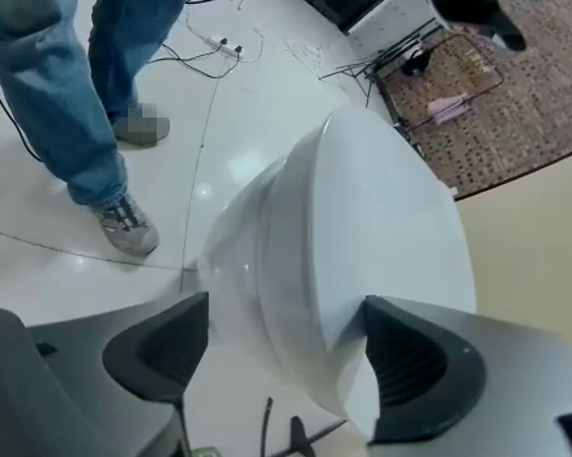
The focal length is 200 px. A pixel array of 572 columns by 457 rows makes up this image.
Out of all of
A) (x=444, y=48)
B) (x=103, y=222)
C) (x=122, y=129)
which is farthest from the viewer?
(x=444, y=48)

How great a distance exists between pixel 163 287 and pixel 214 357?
9.10 inches

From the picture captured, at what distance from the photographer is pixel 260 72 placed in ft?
2.697

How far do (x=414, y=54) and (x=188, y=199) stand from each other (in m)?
3.187

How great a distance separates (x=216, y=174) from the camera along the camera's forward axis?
1.899ft

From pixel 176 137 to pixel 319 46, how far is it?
1.967 m

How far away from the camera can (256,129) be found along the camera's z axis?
0.721 m

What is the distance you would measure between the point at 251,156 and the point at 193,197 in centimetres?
27.2

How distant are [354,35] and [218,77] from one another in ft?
11.884

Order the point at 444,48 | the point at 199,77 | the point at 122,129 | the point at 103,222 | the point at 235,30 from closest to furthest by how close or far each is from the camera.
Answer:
the point at 103,222 → the point at 122,129 → the point at 199,77 → the point at 235,30 → the point at 444,48

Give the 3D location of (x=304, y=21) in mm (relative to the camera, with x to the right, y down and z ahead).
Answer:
(230, -2370, 1549)

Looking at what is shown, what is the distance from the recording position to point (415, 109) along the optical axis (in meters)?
2.061

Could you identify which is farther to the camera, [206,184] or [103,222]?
[206,184]

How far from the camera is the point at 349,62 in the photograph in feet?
6.623

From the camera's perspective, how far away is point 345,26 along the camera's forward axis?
94.99 inches

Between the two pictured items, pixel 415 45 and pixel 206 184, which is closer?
pixel 206 184

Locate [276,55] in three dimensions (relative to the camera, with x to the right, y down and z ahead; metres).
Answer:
(-0.061, -1.075, 0.957)

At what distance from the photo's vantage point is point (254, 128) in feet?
2.344

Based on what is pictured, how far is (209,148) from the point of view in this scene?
1.895ft

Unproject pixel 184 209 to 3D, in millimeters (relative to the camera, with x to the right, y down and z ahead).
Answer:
(-276, -47, 503)

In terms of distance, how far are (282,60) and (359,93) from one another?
3.937 ft

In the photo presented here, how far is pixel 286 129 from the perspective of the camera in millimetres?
835
